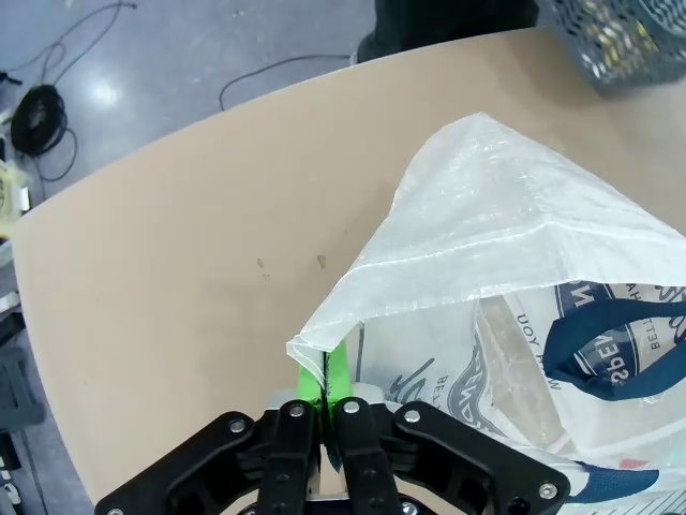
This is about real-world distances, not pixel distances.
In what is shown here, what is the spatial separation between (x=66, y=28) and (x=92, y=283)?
2190mm

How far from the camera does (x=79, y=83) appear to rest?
1.385 metres

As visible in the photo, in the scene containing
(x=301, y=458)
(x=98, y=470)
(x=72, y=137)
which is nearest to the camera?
(x=301, y=458)

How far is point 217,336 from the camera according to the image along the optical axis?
1.179ft

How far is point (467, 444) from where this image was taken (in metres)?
0.092

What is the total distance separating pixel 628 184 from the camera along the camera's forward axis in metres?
0.376

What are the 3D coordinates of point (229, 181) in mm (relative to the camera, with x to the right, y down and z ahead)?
(-123, -96, 373)

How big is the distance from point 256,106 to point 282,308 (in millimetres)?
216

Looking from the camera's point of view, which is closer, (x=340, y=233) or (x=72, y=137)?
(x=340, y=233)

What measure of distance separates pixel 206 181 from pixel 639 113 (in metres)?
0.553

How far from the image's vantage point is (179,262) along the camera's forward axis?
0.365 meters

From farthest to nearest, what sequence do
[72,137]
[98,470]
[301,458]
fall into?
[72,137], [98,470], [301,458]

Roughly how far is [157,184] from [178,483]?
367 mm

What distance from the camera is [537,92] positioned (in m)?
0.386

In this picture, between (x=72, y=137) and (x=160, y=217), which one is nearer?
(x=160, y=217)

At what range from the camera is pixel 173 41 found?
1.394m

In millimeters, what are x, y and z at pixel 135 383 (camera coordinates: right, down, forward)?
(-225, 112, 353)

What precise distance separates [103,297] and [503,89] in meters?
0.503

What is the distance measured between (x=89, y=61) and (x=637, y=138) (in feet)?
7.013

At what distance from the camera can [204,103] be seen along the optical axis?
136.4cm

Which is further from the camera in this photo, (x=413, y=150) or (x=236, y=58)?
(x=236, y=58)

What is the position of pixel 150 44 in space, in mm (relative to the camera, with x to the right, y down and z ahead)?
(-921, -1068, 1395)

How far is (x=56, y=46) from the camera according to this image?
4.616 ft
